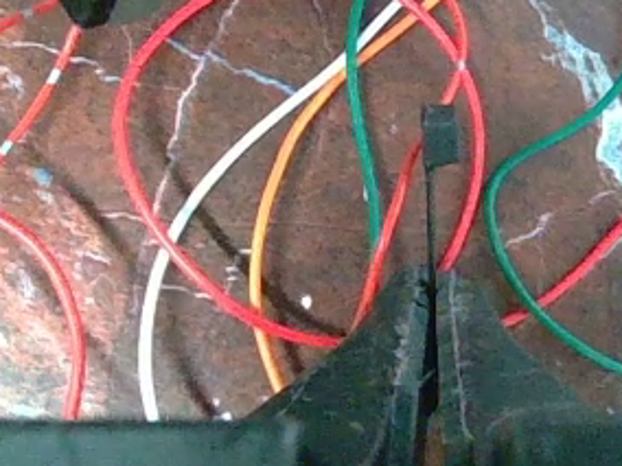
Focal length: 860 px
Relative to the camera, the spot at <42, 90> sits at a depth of 15.2 cm.
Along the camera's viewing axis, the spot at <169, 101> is 15.4 cm out.
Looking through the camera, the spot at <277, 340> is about 15.3 cm away.
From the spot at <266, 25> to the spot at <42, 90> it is 4.0 cm.
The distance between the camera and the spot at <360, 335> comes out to 10.9 cm.
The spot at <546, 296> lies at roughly 15.6 cm from the camera.
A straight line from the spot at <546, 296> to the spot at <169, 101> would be 7.6 cm long.
